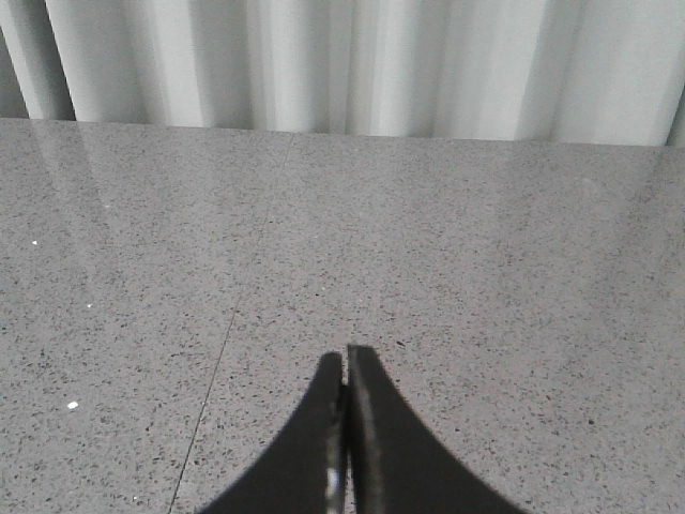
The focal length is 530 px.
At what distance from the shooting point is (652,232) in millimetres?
504

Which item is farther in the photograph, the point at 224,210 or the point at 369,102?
the point at 369,102

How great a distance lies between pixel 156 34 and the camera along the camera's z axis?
0.623 metres

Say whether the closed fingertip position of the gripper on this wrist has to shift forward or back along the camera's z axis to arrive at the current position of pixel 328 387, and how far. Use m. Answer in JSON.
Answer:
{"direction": "back", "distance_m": 0.022}

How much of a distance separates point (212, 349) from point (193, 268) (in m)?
0.097

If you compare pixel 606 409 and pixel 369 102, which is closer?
pixel 606 409

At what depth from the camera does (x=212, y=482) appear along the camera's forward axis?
28.9 cm

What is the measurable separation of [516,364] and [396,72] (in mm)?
398

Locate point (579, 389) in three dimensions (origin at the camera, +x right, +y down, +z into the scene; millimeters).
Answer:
(157, 94, 347)

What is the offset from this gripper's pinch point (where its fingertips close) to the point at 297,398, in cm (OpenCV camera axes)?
(-3.0, 6.6, 21.9)

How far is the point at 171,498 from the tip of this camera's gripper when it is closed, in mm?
214

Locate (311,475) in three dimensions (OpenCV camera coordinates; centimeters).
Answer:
(-0.4, 3.0, 6.9)

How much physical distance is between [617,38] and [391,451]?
673 mm

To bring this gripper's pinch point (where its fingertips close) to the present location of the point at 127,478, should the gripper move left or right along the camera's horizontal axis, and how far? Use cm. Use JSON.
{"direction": "left", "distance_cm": 11.8}

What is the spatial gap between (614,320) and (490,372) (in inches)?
4.68

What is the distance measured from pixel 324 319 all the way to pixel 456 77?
0.403 metres

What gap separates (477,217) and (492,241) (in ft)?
0.132

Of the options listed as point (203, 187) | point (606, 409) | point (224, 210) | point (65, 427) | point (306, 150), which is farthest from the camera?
point (306, 150)

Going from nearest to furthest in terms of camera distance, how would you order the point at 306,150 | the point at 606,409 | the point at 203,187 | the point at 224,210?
the point at 606,409
the point at 224,210
the point at 203,187
the point at 306,150

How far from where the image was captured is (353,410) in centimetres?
8.9

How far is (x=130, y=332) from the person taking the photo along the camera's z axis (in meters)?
0.379

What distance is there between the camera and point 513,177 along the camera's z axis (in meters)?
0.589

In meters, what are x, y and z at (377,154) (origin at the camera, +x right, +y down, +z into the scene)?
(0.046, -0.107, 0.629)

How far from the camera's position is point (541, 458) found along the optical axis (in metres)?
0.306

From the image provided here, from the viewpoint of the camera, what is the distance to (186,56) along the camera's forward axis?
0.619 m

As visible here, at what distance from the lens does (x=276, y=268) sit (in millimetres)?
444

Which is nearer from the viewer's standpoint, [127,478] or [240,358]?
[127,478]
